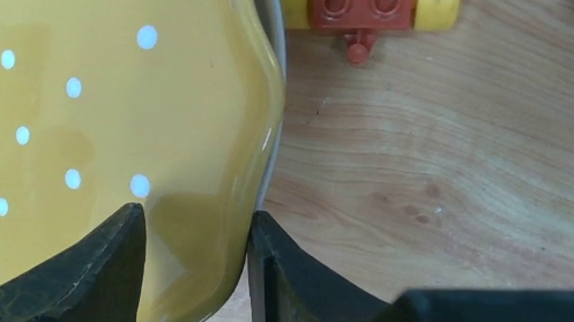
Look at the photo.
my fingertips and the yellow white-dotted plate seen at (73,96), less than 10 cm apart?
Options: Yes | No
Yes
